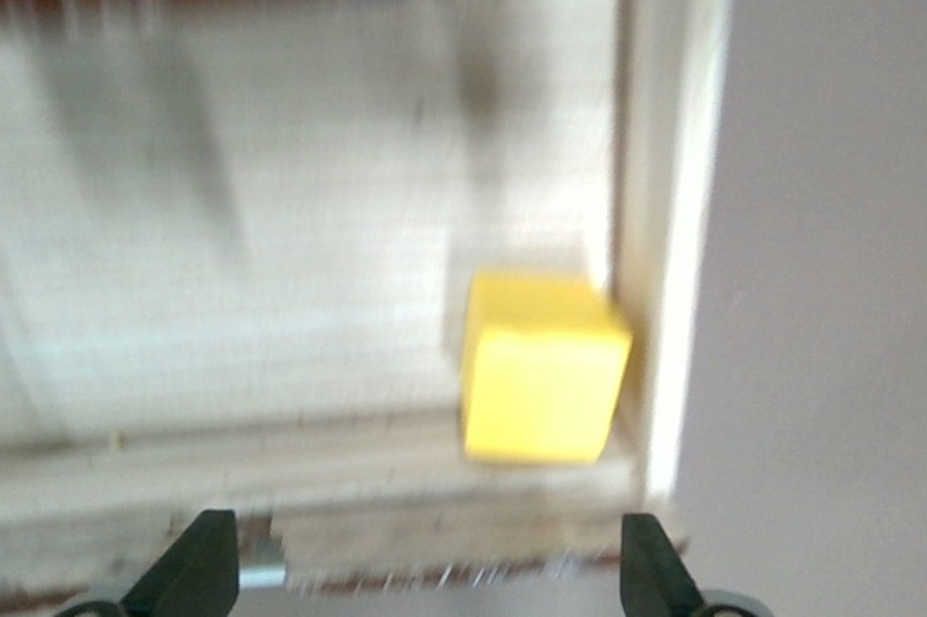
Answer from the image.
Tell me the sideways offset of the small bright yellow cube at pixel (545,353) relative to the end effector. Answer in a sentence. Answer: Laterally, the small bright yellow cube at pixel (545,353) lies away from the gripper tips by 3.7 centimetres to the right.
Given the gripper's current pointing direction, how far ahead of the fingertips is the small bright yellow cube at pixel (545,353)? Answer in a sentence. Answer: The remaining forward travel before the fingers are even with the small bright yellow cube at pixel (545,353) is 7.5 centimetres.
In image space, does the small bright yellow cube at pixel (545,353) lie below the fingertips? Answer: No.
